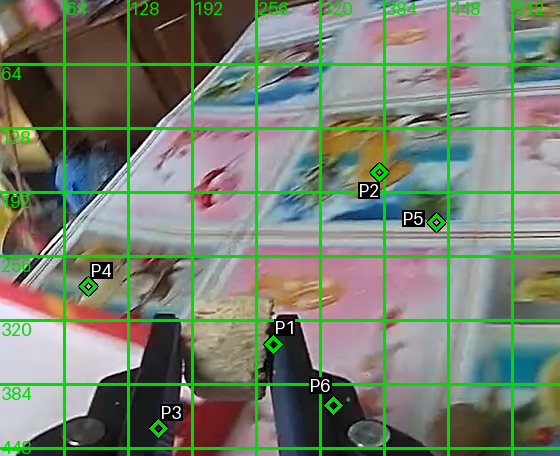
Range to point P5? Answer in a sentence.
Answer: Relative to the camera, point P5 sits at a depth of 28 centimeters.
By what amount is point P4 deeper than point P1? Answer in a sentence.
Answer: Along the optical axis, point P4 is offset behind point P1 by 23 centimeters.
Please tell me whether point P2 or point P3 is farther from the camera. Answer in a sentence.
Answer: Between point P3 and point P2, the one that lies farther from the camera is point P2.
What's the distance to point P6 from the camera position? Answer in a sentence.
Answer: The image puts point P6 at a depth of 9 centimeters.
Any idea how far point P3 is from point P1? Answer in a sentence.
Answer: The straight-line distance between point P3 and point P1 is 4 centimeters.
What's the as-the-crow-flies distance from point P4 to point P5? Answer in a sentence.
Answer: The direct distance between point P4 and point P5 works out to 22 centimeters.
